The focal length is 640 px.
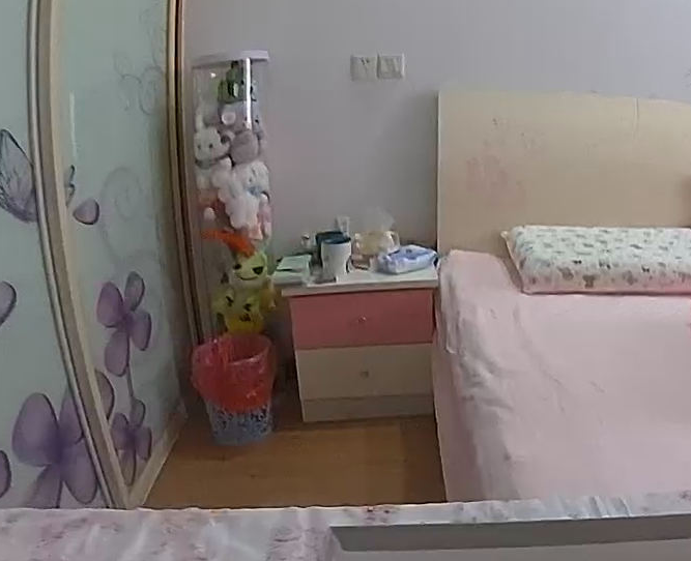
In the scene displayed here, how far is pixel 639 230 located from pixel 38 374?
1.802m

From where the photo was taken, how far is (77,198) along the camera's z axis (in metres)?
1.493

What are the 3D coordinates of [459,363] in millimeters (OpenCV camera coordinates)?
(257, 188, 1413)

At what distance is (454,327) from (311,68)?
3.532 feet

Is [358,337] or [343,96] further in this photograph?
[343,96]

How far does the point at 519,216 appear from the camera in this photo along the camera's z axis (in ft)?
6.837

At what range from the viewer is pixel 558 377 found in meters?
1.204

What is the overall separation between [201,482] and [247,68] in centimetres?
125.1

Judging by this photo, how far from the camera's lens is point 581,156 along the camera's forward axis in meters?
2.022

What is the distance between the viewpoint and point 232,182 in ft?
6.564

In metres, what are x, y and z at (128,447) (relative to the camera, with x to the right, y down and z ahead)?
(-0.621, 0.420, 1.669)

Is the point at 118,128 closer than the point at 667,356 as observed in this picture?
No

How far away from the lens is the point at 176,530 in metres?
0.358

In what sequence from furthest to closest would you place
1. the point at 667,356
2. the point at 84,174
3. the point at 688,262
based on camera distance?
1. the point at 688,262
2. the point at 84,174
3. the point at 667,356

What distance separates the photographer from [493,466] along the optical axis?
0.974 metres

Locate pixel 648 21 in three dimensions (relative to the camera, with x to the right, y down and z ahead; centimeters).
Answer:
(96.8, -97.5, 194.7)

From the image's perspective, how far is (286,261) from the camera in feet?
6.858

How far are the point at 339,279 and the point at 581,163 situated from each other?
35.12 inches

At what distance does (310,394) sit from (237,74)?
1052 mm

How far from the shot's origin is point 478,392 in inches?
47.71

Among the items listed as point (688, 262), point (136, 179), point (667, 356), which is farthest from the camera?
point (136, 179)

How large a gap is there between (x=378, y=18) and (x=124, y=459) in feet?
5.116
